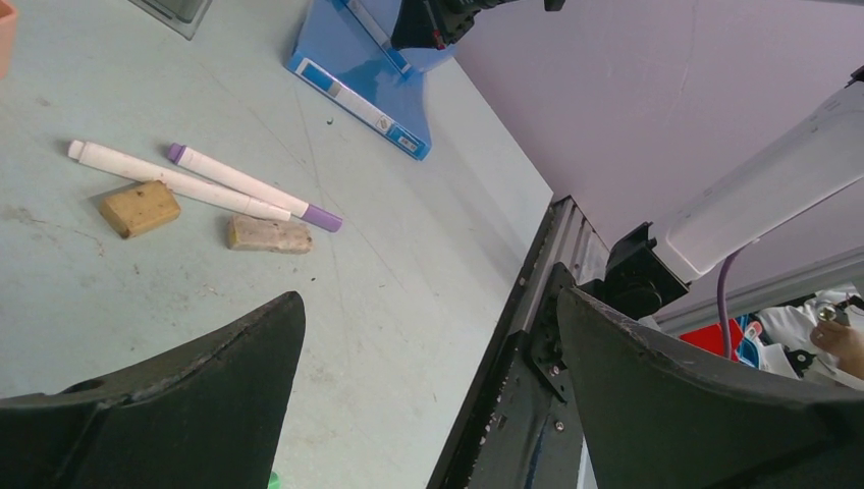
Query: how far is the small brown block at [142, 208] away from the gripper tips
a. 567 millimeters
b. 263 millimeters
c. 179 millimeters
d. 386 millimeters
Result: c. 179 millimeters
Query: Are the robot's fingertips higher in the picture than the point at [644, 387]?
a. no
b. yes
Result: b. yes
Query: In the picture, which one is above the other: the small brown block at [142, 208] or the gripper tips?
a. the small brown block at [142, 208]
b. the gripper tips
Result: a. the small brown block at [142, 208]
